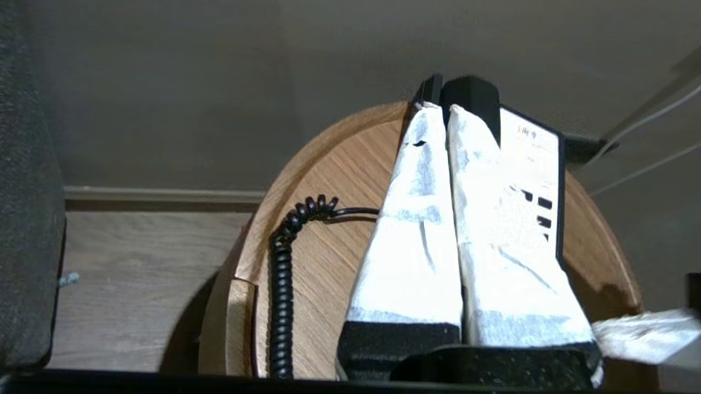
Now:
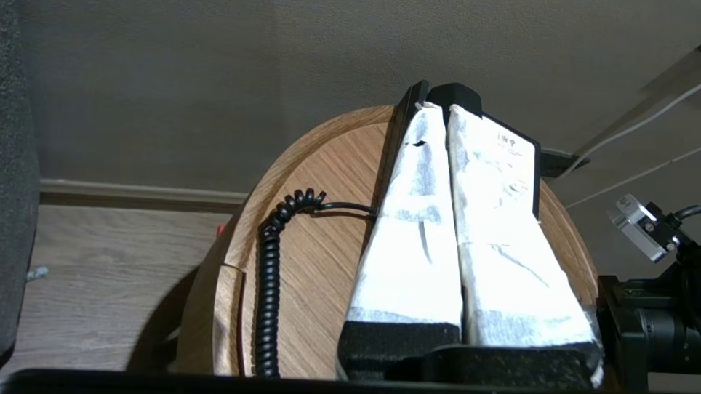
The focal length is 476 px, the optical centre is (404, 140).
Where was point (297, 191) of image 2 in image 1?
[308, 198]
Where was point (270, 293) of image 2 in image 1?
[283, 306]
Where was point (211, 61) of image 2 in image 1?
[220, 64]
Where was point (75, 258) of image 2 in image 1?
[104, 262]
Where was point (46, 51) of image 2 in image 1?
[56, 63]
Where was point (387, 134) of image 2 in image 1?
[401, 132]
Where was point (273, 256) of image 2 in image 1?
[285, 268]
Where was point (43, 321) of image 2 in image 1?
[77, 325]
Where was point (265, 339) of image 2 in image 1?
[280, 354]
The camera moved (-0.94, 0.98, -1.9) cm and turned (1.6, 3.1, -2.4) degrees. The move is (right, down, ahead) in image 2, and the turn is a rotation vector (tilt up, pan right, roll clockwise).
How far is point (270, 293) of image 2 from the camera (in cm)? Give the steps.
Same point in image 1: (283, 306)
Lens distortion: small
Corrected for the turn = (283, 306) rotated by (-1.6, -3.1, 2.4) degrees = (246, 318)
Shift in y = 318 - 293 = 25 px
Pixels from centre = 318 - 140 = 178 px
Depth = (focal length · move down - pixels from centre · move ahead) / shift = (476 · 0.98 - 178 · (-1.9)) / 25 = (466.48 - (-338.2)) / 25 = 804.68 / 25 = 32.2 cm
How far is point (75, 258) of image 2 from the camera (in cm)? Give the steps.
Same point in image 1: (104, 262)
Lens distortion: too large to triangulate
Estimated depth ≈ 76.1 cm
